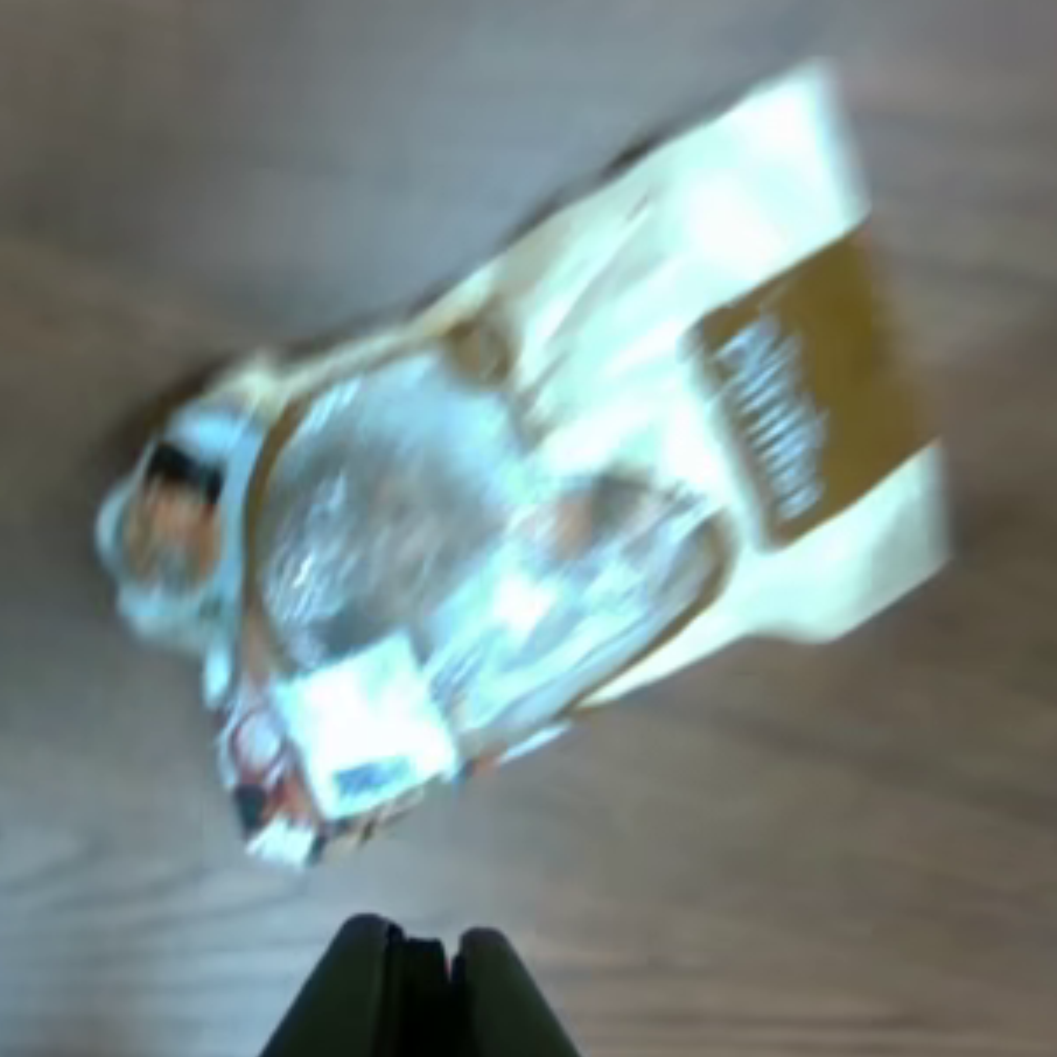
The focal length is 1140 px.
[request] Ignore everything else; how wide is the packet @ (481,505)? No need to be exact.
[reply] about 5 inches
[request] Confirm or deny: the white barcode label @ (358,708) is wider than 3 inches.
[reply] no
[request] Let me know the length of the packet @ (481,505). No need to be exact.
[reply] about 8 inches
